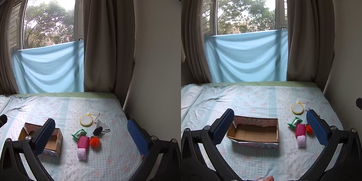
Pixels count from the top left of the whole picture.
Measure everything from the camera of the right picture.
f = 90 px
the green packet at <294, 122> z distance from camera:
561 millimetres
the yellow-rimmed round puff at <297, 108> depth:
691 millimetres
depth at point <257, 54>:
1061 millimetres
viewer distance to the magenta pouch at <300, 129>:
520 millimetres
